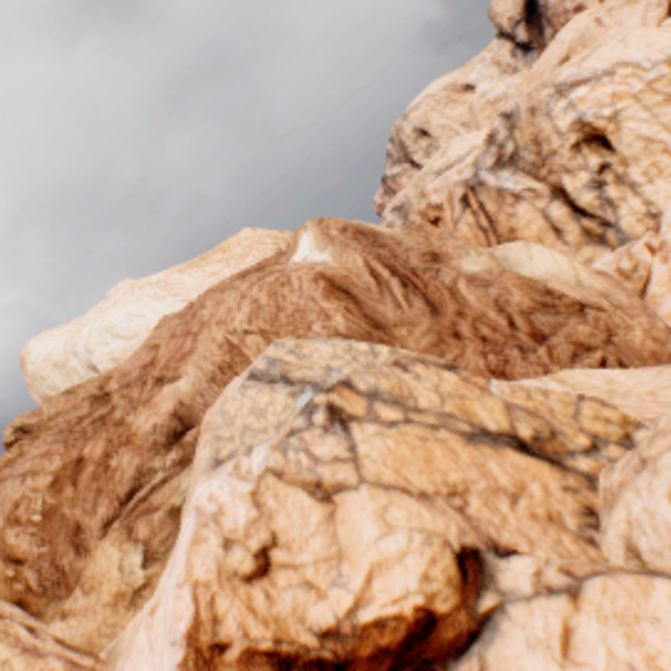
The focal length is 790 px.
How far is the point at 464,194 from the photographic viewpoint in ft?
176

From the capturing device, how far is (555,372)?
2373 cm

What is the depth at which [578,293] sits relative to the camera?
28.4 m

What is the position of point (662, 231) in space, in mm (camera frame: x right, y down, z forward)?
(13364, -4641, 34718)

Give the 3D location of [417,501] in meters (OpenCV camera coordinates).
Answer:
(1.21, 2.53, 13.43)

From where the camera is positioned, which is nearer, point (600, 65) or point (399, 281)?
point (399, 281)

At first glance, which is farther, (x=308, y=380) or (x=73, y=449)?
(x=73, y=449)

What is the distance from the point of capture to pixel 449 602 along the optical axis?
12.2m

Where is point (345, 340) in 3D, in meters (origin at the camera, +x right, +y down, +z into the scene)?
(0.13, -0.02, 18.66)

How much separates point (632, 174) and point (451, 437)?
34.6 meters

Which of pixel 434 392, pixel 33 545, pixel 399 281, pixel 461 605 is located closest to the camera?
pixel 461 605

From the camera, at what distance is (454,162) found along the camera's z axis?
63.9 meters

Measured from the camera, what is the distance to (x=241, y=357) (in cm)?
2048

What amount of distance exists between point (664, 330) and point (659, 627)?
20787mm

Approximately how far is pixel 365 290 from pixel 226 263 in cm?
1463

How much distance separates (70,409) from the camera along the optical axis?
24.2 m

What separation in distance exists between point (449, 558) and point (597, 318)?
16.3 meters

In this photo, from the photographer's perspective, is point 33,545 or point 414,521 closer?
point 414,521

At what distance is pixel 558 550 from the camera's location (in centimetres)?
1378

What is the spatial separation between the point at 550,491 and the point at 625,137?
115 feet

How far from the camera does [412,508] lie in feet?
43.4

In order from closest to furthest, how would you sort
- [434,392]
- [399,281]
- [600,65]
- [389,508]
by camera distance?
[389,508]
[434,392]
[399,281]
[600,65]

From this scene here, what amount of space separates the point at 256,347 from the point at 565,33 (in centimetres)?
6154
